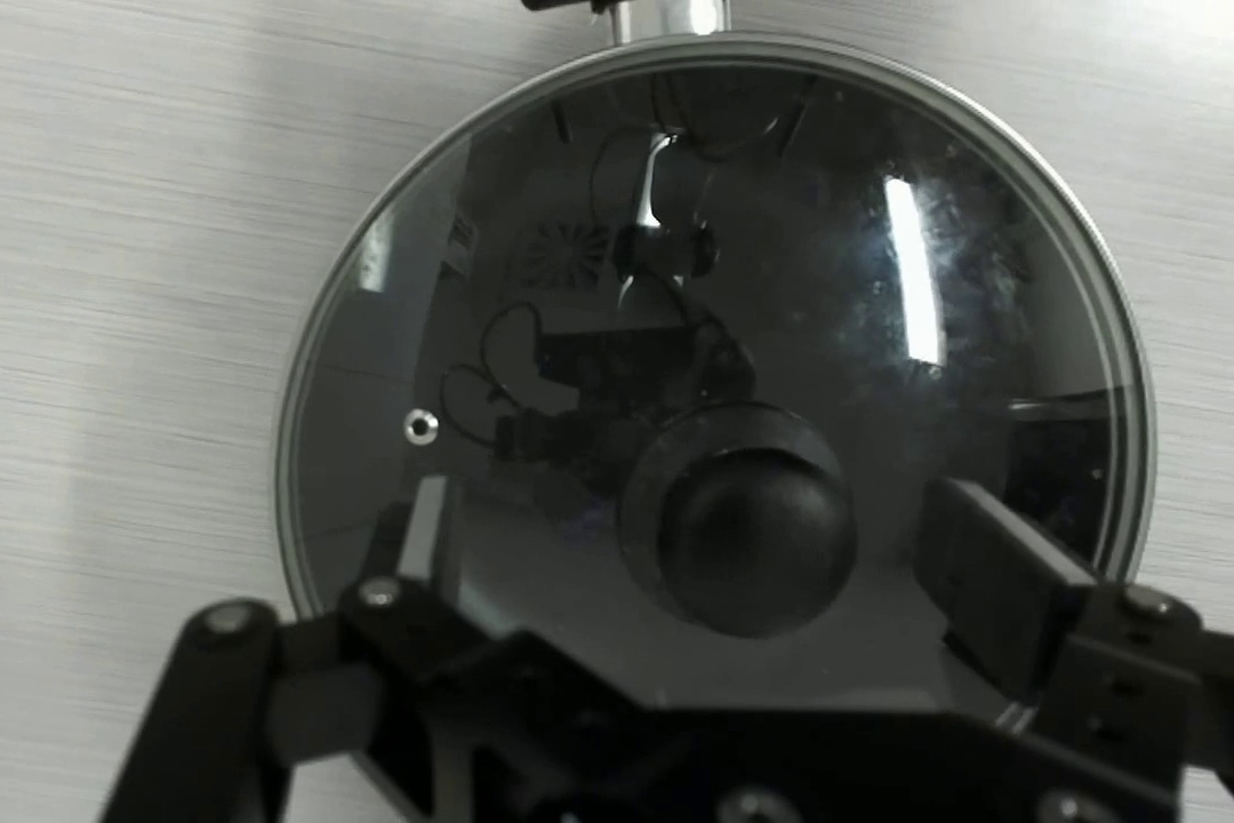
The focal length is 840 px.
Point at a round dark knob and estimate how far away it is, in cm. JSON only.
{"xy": [758, 533], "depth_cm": 18.5}
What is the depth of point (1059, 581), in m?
0.12
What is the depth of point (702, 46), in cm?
21.7
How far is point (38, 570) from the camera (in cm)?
36.6
